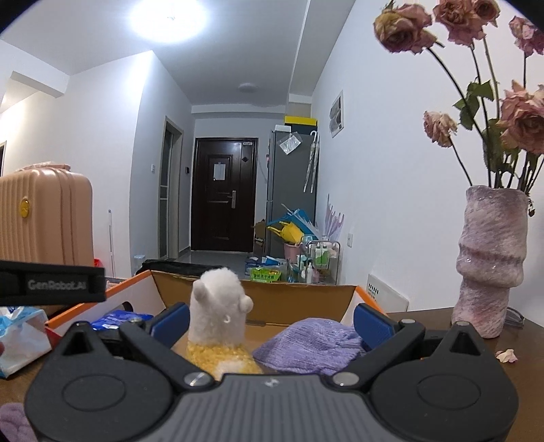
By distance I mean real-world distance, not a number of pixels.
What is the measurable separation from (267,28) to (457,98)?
7.220 ft

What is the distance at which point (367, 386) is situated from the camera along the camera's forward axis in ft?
0.183

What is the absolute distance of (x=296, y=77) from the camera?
268.2 cm

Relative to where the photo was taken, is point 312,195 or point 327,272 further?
point 312,195

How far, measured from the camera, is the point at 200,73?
9.107ft

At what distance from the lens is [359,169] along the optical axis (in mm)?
1489

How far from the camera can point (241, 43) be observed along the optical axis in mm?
2092

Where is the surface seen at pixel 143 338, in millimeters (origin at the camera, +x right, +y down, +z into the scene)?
(-43, 31, 72)

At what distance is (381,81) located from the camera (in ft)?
3.499

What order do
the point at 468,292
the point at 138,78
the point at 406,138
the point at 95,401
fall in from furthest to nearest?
the point at 138,78 → the point at 406,138 → the point at 468,292 → the point at 95,401

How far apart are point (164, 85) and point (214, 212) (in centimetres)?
242.3

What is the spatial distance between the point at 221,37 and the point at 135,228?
7.482 ft

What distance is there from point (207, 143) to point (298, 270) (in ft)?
10.687

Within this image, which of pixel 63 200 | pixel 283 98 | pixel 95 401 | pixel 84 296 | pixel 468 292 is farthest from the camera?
pixel 283 98

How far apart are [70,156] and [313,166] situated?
2.894 meters

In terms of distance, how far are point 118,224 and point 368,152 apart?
2.381 meters

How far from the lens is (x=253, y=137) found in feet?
13.962

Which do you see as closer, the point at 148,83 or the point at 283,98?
the point at 148,83

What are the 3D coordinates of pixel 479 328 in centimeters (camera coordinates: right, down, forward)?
(33.0, 13.3, 28.7)

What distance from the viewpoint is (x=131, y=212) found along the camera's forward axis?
235.1cm

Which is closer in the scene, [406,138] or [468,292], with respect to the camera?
[468,292]

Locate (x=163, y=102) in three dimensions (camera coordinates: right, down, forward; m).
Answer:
(-1.430, -1.862, 2.707)

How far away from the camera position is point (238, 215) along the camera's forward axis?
4510 mm
